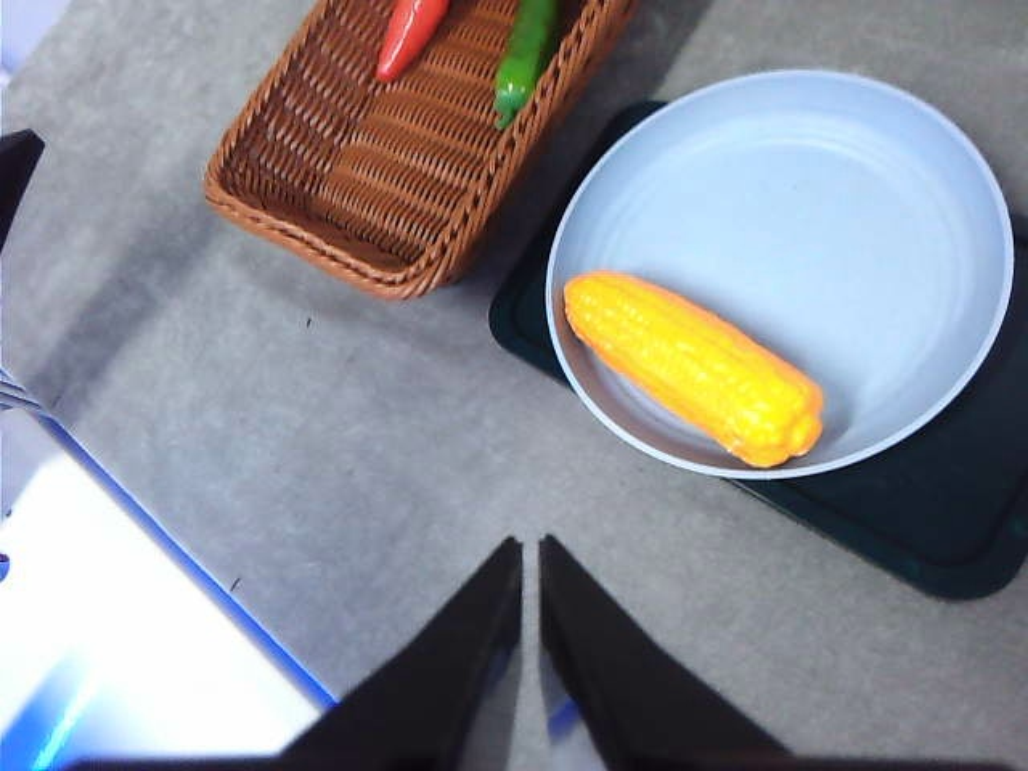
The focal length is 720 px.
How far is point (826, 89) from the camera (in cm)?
35.0
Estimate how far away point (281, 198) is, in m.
0.47
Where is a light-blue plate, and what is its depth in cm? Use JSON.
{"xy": [836, 193], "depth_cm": 35.2}
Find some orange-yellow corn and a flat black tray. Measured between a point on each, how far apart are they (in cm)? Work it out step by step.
Orange-yellow corn: pixel (691, 363), depth ≈ 30.6 cm
Flat black tray: pixel (900, 521), depth ≈ 29.6 cm
Offset across the image ≈ 10.4 cm
Depth offset = 30.6 − 29.6 = 1.0 cm
Straight-line distance = √(offset across the image² + depth offset²) = √(10.4² + 1.0²) = 10.4 cm
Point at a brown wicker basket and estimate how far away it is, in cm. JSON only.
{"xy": [346, 241], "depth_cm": 41.7}
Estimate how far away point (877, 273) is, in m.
0.33
